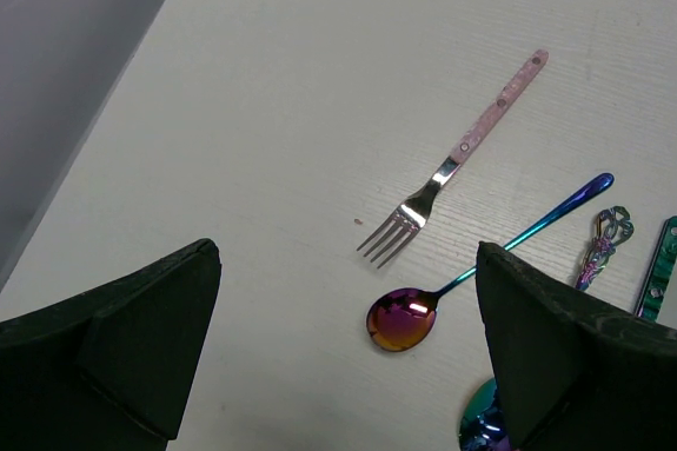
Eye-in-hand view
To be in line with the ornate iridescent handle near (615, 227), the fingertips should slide 183 mm to the right.
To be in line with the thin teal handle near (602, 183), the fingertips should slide 179 mm to the right.
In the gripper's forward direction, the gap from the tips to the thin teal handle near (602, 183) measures 141 mm.
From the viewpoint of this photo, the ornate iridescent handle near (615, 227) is 324 mm away.
